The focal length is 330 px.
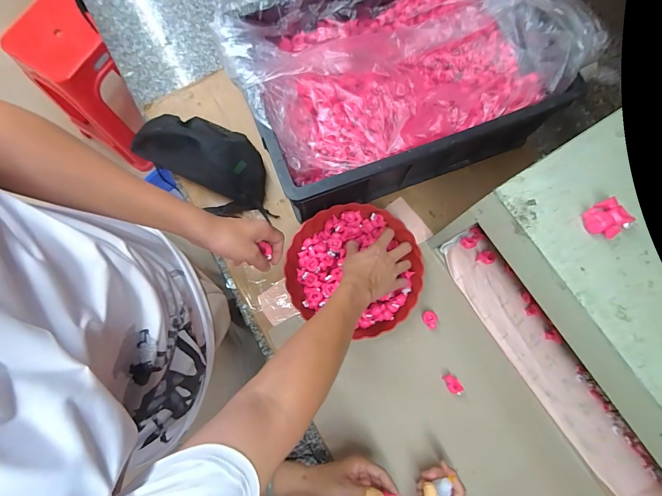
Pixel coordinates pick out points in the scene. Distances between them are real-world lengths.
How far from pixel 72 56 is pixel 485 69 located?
3.769 ft

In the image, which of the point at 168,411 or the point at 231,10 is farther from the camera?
the point at 231,10

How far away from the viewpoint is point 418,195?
2.244 ft

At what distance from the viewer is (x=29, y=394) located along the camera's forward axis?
19.7cm

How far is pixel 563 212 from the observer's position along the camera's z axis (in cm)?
38.2

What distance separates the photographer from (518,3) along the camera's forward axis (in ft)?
1.782

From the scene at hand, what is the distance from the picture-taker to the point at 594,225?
364mm

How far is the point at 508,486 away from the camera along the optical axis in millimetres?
560

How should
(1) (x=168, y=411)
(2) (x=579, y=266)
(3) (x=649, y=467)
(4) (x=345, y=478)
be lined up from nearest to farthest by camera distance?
(2) (x=579, y=266) → (1) (x=168, y=411) → (4) (x=345, y=478) → (3) (x=649, y=467)

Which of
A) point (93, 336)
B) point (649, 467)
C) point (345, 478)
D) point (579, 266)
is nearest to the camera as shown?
point (93, 336)

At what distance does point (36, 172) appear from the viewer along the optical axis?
299mm

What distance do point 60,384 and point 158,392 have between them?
0.190 meters

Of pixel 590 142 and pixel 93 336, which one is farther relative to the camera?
pixel 590 142

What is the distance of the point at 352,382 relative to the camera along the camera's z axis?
625 millimetres

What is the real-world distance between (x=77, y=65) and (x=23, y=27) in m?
0.196

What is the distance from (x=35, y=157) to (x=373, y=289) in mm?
426

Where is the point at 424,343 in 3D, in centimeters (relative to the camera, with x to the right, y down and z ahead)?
(17.6, 17.9, 62.5)

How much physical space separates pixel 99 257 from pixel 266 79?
0.379 meters

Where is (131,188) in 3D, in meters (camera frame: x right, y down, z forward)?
(-0.209, -0.063, 0.349)

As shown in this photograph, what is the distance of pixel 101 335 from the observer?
276 mm

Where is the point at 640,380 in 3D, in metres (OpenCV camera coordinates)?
(0.321, 0.137, 0.345)

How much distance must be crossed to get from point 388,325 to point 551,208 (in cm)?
31.4

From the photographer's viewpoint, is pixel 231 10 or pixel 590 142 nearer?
pixel 590 142
